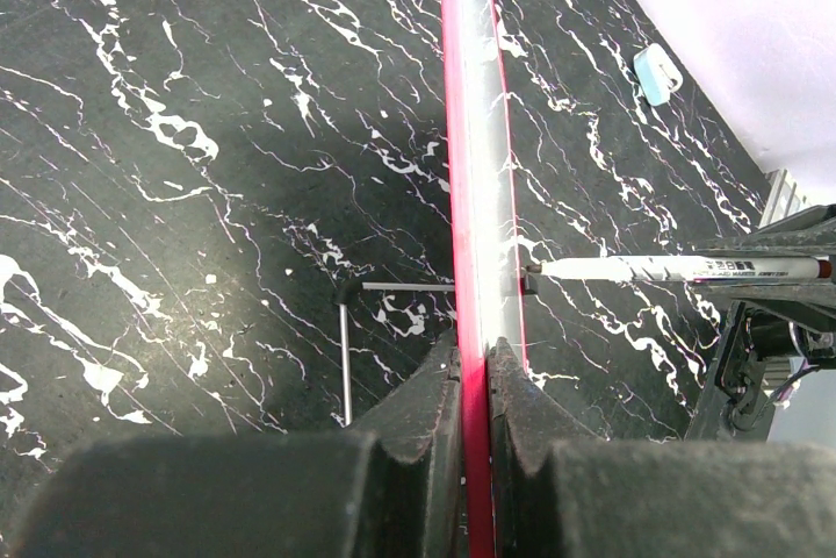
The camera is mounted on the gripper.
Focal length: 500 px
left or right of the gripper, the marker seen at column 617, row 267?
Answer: Right
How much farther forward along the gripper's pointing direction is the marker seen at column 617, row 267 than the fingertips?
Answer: 53 mm
